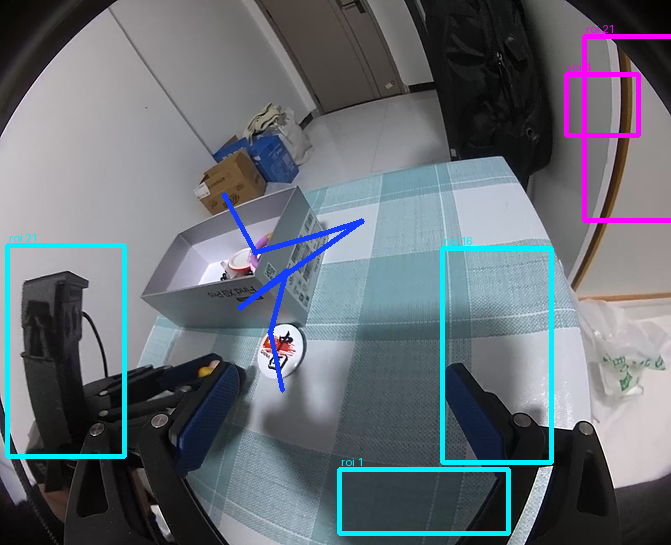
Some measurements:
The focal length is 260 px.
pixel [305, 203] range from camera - 205 mm
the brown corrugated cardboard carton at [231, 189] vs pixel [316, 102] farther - pixel [316, 102]
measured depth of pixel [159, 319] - 290 mm
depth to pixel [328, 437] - 135 mm
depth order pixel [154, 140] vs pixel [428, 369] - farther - pixel [154, 140]
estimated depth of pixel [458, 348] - 136 mm
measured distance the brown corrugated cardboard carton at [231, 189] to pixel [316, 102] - 1699 mm
